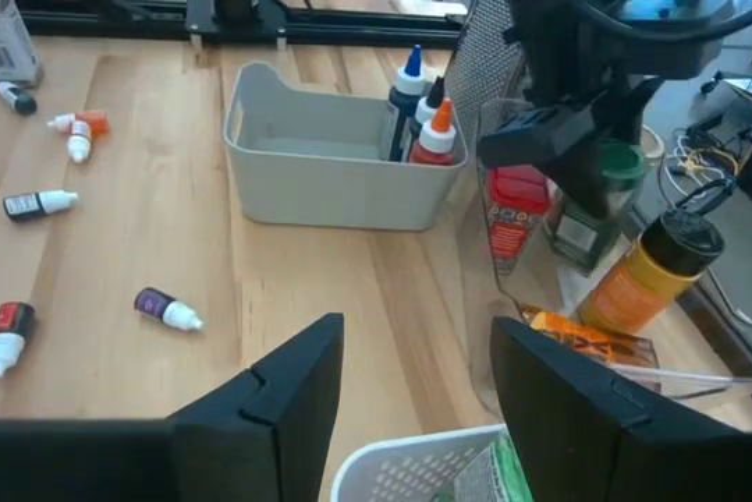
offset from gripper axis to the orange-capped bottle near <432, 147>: Right: 0.03 m, then up: 0.01 m
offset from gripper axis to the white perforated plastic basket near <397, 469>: Left: 0.00 m, then down: 0.12 m
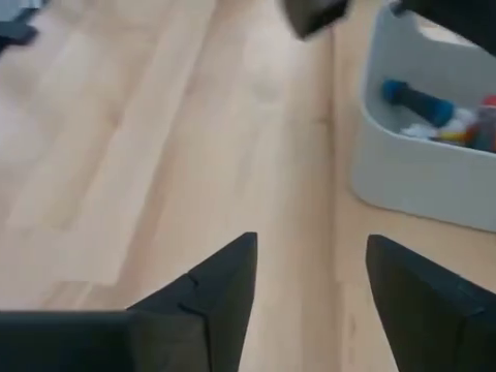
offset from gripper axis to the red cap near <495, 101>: Right: 0.15 m, then up: 0.03 m
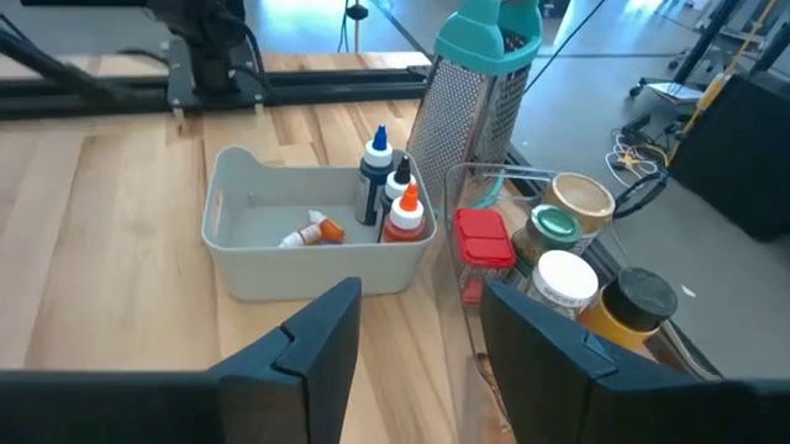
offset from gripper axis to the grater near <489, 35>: Right: 0.08 m, then up: 0.09 m
